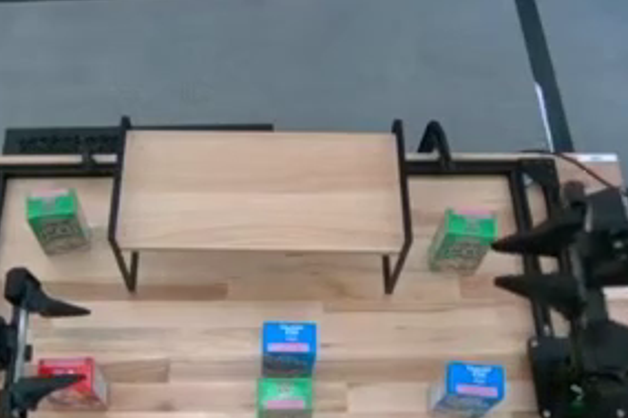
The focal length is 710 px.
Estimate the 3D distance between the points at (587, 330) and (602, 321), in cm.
1.7
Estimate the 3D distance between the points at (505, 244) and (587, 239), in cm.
7.8
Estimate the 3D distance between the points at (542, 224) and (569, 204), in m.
0.035
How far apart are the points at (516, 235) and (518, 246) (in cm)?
1.6
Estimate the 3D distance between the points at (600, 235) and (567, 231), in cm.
8.3
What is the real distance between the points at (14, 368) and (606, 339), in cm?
63.8
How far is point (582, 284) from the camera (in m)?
0.680
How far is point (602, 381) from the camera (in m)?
0.904
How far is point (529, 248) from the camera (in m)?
0.747
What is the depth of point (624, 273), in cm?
67.4
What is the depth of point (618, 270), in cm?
67.5
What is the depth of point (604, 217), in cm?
63.6
